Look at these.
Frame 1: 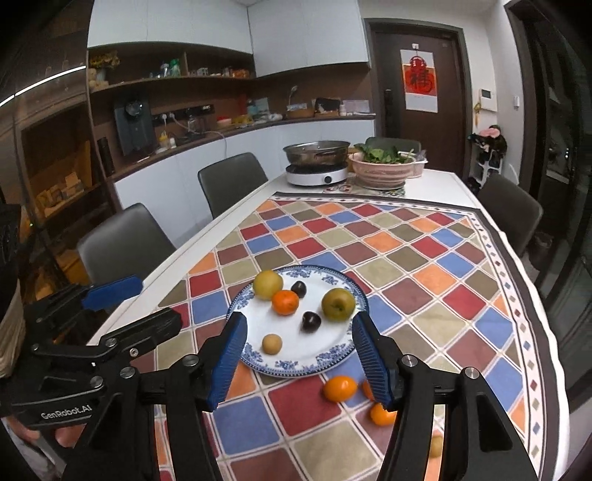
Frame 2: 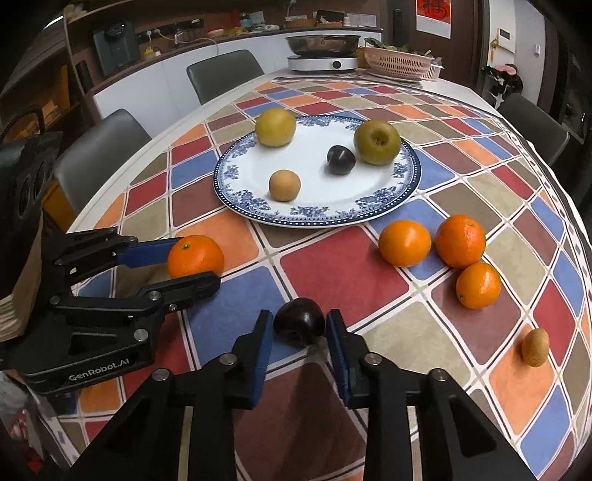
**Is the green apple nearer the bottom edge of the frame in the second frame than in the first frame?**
no

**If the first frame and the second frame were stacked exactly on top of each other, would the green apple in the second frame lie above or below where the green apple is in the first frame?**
above

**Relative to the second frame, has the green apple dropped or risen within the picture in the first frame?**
dropped

